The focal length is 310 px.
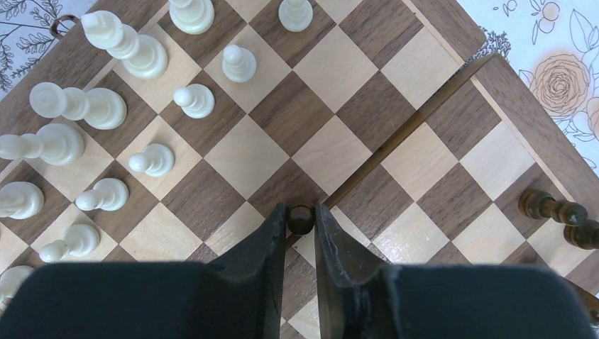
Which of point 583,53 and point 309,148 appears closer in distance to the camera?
point 309,148

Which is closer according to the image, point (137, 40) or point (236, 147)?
point (137, 40)

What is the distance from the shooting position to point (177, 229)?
0.154m

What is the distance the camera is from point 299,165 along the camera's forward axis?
6.04 inches

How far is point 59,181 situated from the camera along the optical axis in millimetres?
149

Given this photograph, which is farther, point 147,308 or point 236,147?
point 236,147

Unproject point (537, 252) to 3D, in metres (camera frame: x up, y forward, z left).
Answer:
(-0.046, 0.165, -0.131)

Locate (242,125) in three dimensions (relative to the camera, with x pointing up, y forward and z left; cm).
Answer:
(2.2, 15.0, 2.8)

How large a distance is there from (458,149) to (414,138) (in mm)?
24

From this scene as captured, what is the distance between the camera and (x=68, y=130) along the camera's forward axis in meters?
0.141

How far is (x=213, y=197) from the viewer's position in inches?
6.02

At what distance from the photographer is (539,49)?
180mm

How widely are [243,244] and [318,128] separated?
0.078 m

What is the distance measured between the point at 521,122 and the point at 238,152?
0.146 meters

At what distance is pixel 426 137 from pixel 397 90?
0.092ft

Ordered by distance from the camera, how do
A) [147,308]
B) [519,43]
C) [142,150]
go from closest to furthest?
[147,308], [142,150], [519,43]

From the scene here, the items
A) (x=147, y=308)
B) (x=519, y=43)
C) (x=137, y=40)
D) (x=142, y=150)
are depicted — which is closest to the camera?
(x=147, y=308)

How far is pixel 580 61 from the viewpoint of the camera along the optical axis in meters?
0.182

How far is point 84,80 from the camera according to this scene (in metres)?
0.146

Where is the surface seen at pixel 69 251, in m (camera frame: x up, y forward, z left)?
(-0.037, 0.137, 0.103)

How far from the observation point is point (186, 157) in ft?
0.495

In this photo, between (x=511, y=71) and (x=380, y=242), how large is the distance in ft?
0.360

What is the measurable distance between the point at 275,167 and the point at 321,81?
47mm
